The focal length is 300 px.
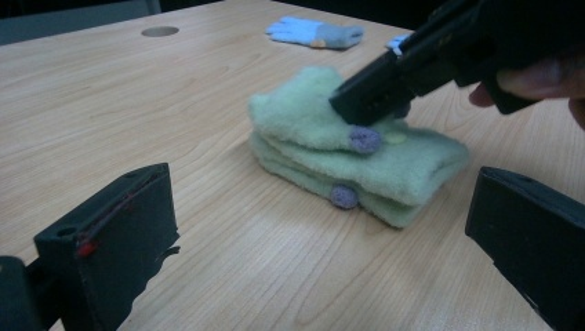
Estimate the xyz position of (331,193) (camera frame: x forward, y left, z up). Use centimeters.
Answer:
(16.5, -2.3, -1.6)

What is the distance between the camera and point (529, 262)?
72mm

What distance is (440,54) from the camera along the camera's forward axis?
0.114 metres

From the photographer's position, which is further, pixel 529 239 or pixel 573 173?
pixel 573 173

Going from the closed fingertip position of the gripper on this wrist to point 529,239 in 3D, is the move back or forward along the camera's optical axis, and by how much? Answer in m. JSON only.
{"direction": "back", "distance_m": 0.041}

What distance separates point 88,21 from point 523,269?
1.524m

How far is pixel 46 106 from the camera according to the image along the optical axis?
9.70 inches

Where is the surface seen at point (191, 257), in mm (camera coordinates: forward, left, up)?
(142, 48, -44)

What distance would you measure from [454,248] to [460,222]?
20 mm

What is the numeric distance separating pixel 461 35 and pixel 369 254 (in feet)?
0.333

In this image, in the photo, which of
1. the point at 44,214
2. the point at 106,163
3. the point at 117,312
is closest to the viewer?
the point at 117,312

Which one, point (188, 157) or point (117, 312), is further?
point (188, 157)

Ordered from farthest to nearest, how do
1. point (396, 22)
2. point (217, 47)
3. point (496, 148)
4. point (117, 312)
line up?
point (396, 22) > point (217, 47) > point (496, 148) > point (117, 312)

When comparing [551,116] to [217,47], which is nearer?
[551,116]

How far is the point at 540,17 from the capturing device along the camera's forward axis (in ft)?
0.297

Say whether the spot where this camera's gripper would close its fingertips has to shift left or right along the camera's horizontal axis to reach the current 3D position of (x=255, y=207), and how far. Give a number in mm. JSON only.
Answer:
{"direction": "left", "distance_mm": 30}

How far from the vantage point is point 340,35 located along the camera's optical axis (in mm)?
357

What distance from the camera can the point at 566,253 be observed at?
63 mm

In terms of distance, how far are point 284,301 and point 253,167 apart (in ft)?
0.296

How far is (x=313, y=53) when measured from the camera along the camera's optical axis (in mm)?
354

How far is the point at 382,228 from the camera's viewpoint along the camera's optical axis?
0.158 metres

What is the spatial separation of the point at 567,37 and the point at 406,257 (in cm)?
10.4

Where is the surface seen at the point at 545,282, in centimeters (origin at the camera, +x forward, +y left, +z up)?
(6.8, -5.8, -2.7)

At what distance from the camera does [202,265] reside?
0.455 feet

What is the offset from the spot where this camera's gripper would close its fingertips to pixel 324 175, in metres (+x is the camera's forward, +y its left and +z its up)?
(0.052, -0.008, 0.001)

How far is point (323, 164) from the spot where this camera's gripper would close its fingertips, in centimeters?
4.7

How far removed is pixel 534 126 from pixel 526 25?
197 mm
